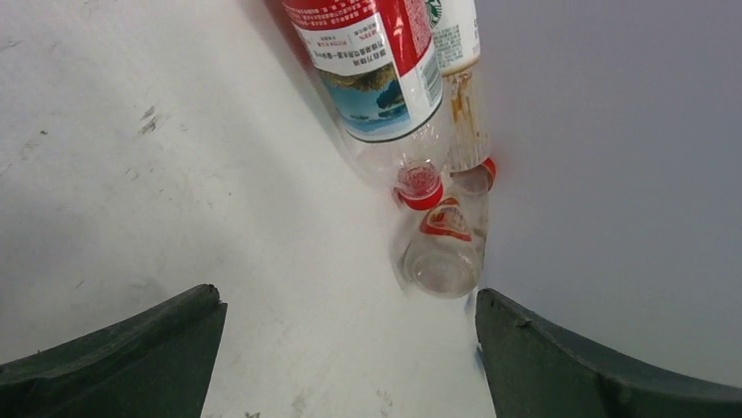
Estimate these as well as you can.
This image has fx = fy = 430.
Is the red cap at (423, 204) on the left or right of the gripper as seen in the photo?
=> right
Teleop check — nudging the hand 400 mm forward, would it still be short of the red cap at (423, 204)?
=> no
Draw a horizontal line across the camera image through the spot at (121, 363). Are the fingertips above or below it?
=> above
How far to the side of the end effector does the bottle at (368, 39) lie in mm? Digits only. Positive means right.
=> 7
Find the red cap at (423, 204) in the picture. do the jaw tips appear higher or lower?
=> lower
